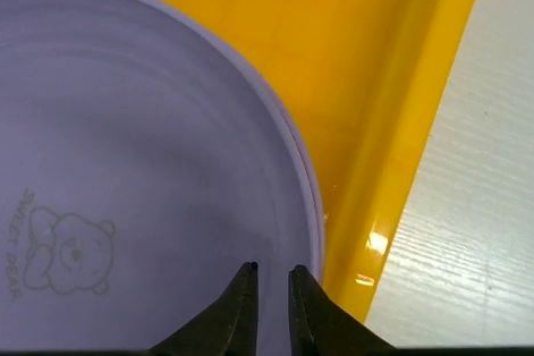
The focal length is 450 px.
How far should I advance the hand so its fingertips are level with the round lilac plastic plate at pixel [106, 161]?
0.047 meters
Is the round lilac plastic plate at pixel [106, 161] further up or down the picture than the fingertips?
up
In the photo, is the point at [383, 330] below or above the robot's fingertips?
below
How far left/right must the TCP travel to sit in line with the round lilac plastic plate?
left 0.065 meters
